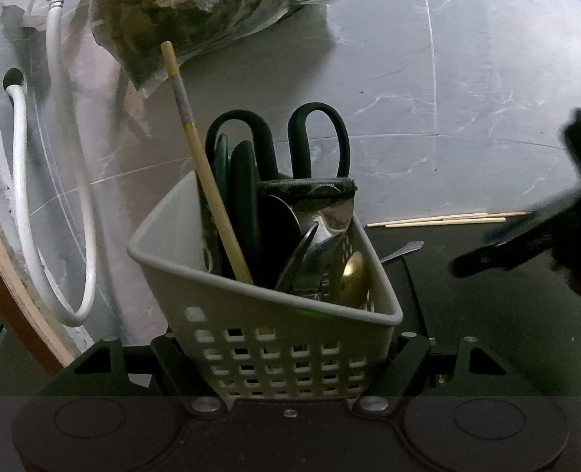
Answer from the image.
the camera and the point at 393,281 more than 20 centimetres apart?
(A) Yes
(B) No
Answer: (A)
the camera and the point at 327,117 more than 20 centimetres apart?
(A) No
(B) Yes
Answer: (B)
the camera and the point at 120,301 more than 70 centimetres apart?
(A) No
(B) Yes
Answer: (A)
